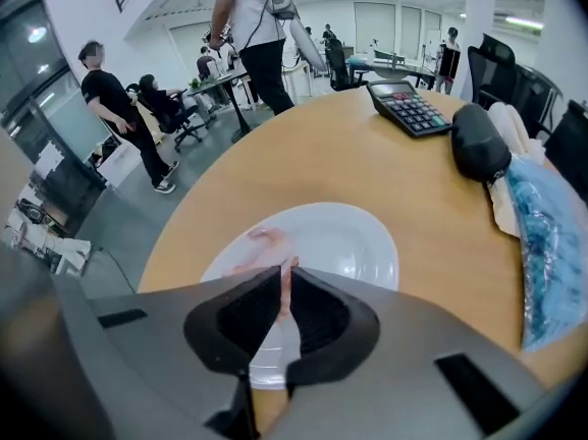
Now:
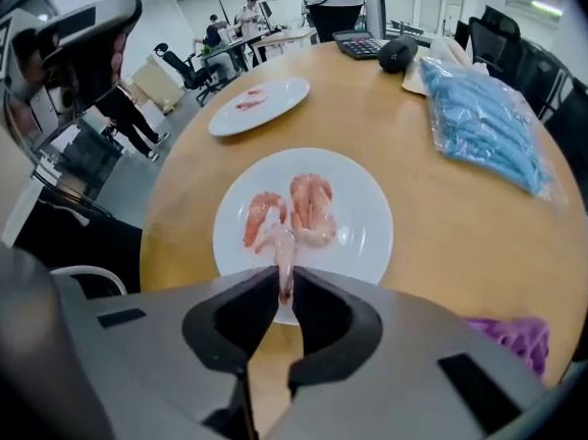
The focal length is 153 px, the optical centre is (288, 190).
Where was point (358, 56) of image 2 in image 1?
[416, 133]
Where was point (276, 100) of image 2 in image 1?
hidden
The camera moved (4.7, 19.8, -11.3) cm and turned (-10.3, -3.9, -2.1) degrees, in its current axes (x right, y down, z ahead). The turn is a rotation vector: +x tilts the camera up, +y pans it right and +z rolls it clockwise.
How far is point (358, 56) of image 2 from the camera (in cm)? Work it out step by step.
Match in image 1: (416, 133)
Lens distortion: too large to triangulate
Depth ~ 26.3 cm
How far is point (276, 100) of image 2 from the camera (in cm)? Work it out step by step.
Match in image 1: hidden, so can't triangulate
Depth ~ 23.3 cm
